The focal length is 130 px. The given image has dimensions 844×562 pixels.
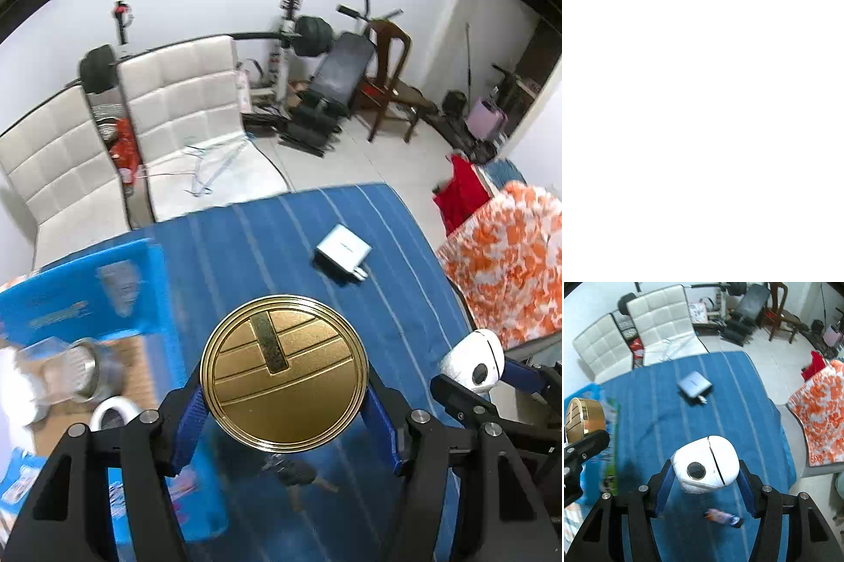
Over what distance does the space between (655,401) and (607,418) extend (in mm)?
126

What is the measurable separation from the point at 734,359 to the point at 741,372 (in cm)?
4.8

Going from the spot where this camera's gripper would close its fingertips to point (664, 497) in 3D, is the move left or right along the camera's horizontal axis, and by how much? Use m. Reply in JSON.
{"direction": "left", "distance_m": 0.028}

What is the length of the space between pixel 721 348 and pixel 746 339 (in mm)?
393

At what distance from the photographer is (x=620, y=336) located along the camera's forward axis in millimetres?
655

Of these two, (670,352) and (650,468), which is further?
(670,352)

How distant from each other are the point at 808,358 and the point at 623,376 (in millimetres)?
2111

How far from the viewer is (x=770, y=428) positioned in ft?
0.861

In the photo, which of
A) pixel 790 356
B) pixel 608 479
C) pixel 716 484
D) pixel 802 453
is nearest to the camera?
pixel 716 484

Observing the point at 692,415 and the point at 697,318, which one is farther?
the point at 697,318

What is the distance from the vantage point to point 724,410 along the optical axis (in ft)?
0.924

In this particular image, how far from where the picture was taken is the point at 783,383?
3.758 feet

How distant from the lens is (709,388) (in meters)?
0.287

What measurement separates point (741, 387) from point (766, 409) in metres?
0.079

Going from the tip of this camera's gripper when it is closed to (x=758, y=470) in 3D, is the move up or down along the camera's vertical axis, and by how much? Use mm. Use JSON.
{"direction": "down", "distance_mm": 54}

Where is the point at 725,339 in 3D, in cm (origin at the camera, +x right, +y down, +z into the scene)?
(26.2, -101.6, 138.6)

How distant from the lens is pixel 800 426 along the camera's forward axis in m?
0.547

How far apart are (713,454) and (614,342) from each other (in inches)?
42.22

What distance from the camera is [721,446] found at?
10.1 cm

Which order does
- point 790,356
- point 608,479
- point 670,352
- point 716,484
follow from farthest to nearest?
point 790,356 > point 670,352 > point 608,479 > point 716,484

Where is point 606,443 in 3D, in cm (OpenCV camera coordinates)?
(-9.4, 1.9, 10.1)

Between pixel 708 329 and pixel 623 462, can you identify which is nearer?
pixel 623 462

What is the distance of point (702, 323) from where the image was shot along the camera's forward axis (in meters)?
1.323

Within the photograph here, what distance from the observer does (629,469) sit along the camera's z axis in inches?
9.82

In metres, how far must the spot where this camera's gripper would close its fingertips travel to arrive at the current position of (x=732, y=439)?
0.144

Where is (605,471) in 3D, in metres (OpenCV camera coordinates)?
(-0.207, 0.100, 0.207)

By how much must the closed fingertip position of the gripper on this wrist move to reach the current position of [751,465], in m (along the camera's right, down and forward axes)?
(0.093, 0.042, 0.113)
